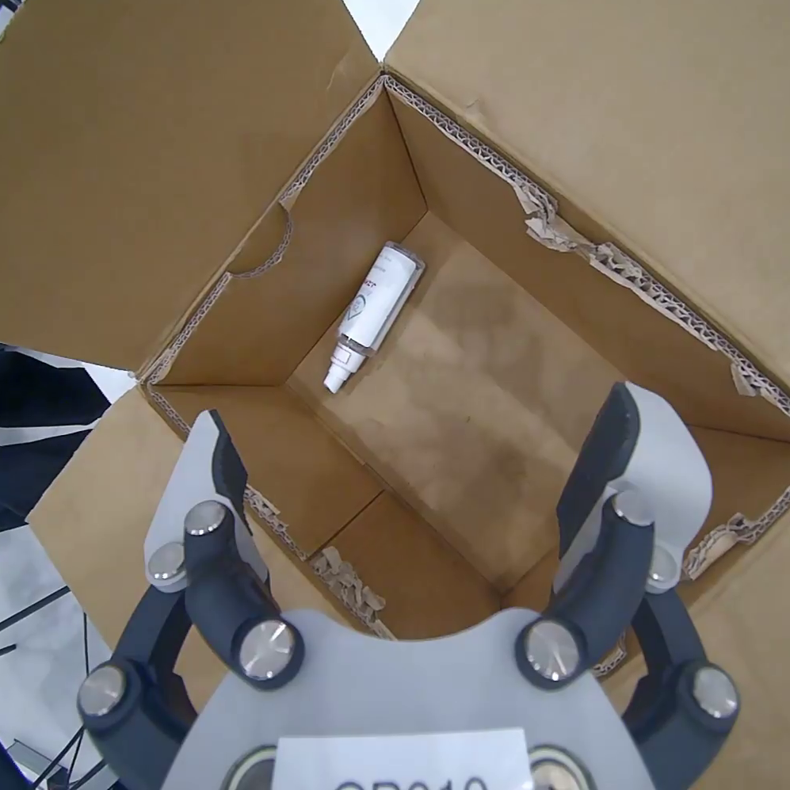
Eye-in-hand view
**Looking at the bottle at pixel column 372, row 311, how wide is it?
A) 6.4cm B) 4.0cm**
B

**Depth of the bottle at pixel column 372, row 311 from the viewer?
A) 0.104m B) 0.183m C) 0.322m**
C

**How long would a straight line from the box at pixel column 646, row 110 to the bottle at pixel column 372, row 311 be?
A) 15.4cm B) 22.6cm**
B

